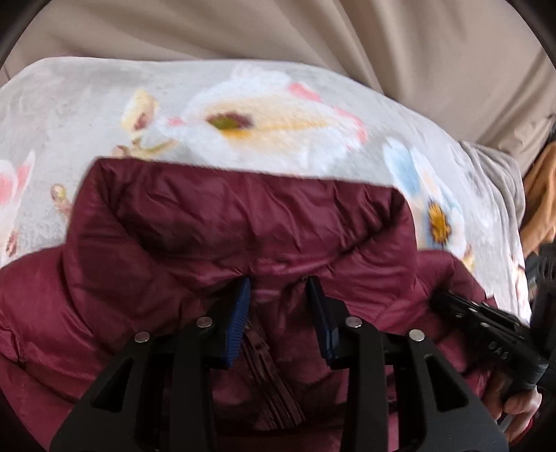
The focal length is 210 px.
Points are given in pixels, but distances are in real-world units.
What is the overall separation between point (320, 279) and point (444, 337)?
123 mm

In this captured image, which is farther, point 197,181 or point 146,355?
point 197,181

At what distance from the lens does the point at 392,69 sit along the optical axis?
202 millimetres

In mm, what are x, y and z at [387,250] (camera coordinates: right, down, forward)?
(65, 13, 112)

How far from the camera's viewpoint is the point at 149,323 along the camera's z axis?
74mm

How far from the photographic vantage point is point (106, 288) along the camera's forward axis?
7.0 cm

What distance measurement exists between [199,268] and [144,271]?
26 mm

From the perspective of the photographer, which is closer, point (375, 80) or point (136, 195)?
point (136, 195)

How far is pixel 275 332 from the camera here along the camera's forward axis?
9.0cm

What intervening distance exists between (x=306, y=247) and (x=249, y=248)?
0.029 metres

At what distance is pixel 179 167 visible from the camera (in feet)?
0.338

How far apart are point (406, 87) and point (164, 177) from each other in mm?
344

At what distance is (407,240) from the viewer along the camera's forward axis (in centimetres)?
11.5

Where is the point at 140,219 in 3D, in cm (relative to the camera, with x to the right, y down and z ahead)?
(-6.6, -0.4, 9.0)

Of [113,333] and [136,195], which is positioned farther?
[136,195]

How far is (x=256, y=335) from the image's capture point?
0.088 m

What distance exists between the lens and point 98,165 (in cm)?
8.9

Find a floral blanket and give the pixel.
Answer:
[243,118]
